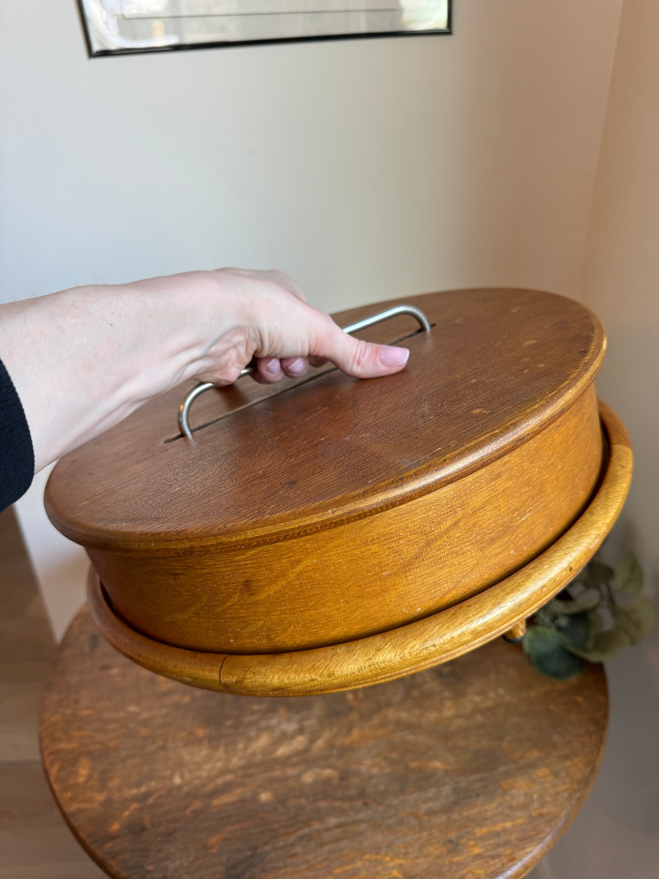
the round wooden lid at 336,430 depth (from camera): 44.5 cm
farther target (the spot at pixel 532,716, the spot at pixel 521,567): the spot at pixel 532,716
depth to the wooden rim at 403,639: 39.7 cm
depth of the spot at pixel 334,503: 37.0 cm
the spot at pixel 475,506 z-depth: 39.6 cm
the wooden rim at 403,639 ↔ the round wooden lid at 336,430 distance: 11.9 cm
